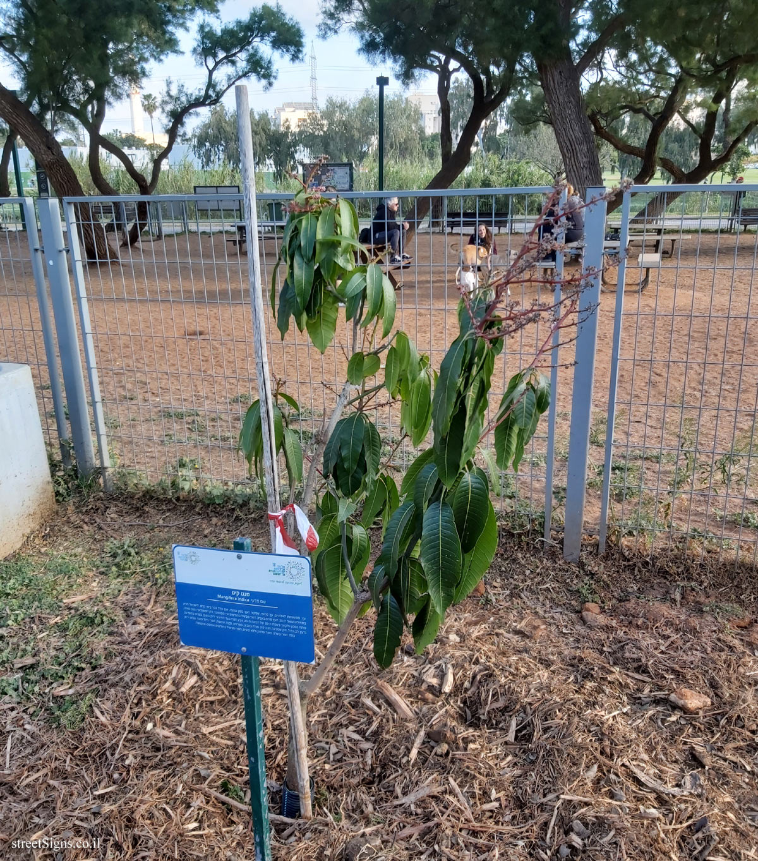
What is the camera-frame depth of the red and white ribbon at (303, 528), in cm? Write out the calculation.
Edges: (286, 506), (298, 554)
Real size across the view ≈ 13.0 cm
Size in pixels = √((298 − 286)² + (554 − 506)²) = 49 px
Focal length ≈ 730 px
Distance from the camera = focal length × real size / size in pixels = 730 × 13.0 / 49 = 193.7 cm
